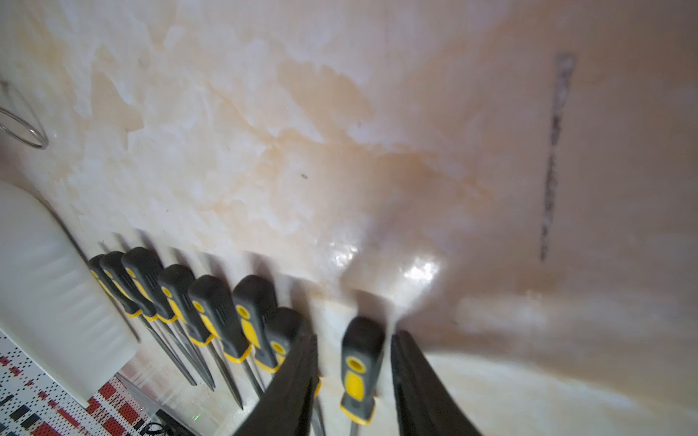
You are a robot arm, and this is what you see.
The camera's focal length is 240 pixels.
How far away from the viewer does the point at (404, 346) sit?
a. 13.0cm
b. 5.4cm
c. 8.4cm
c
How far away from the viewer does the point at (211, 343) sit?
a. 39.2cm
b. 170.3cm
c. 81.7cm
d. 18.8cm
d
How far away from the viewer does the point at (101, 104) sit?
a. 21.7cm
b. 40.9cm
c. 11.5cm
c
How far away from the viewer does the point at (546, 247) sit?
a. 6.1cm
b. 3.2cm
a
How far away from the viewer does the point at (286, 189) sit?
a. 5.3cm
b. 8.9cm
b
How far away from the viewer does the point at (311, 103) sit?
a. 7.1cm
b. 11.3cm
a
